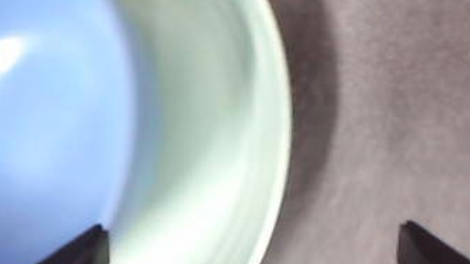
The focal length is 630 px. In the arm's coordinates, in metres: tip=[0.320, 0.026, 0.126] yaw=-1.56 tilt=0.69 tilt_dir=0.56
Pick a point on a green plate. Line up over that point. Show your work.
Green plate: at (188, 249)
Where the gripper would land: (366, 235)
Gap right in the image ≈ -0.063 m
Gap up in the image ≈ -0.005 m
Image right, in the arm's axes = (cos(yaw), sin(yaw)) = (cos(-1.56), sin(-1.56)) = (0.011, -1.000)
Image up, in the arm's axes = (-sin(yaw), cos(yaw)) = (1.000, 0.011)
Move = gap right * image right + gap up * image up = -0.063 * (0.011, -1.000) + (-0.005) * (1.000, 0.011) = (-0.006, 0.063) m
Goal = tip + move = (0.320, 0.026) + (-0.006, 0.063) = (0.314, 0.089) m
Distance to move = sqrt((-0.006)^2 + 0.063^2) = 0.063 m
Lined up already (within 0.02 m)? 0.063 >= 0.02, so no
